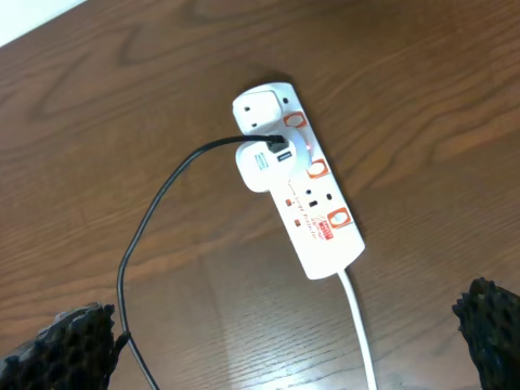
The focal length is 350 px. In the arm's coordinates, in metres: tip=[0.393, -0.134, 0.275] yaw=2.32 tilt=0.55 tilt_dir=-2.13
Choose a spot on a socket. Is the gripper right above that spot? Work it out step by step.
Socket: at (304, 200)
Spot straight below the gripper: (315, 254)
Offset right in the image ≈ -0.009 m
Offset up in the image ≈ 0.053 m
Image right, in the arm's axes = (cos(yaw), sin(yaw)) = (cos(2.32), sin(2.32)) = (-0.681, 0.732)
Image up, in the arm's axes = (-sin(yaw), cos(yaw)) = (-0.732, -0.681)
Move = offset right × image right + offset up × image up = -0.009 × (-0.681, 0.732) + 0.053 × (-0.732, -0.681) = (-0.033, -0.043) m
Goal = tip + move = (0.393, -0.134) + (-0.033, -0.043) = (0.360, -0.177) m
Length of the move = √((-0.033)² + (-0.043)²) = 0.054 m
Lined up (within 0.02 m)? 0.054 ≥ 0.02, so no
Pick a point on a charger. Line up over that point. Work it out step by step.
Charger: at (269, 163)
Spot straight below the gripper: (315, 254)
Offset right in the image ≈ -0.041 m
Offset up in the image ≈ 0.087 m
Image right, in the arm's axes = (cos(yaw), sin(yaw)) = (cos(2.32), sin(2.32)) = (-0.681, 0.732)
Image up, in the arm's axes = (-sin(yaw), cos(yaw)) = (-0.732, -0.681)
Move = offset right × image right + offset up × image up = -0.041 × (-0.681, 0.732) + 0.087 × (-0.732, -0.681) = (-0.036, -0.089) m
Goal = tip + move = (0.393, -0.134) + (-0.036, -0.089) = (0.357, -0.223) m
Length of the move = √((-0.036)² + (-0.089)²) = 0.096 m
Lined up before the move (within 0.02 m)? 0.096 ≥ 0.02, so no
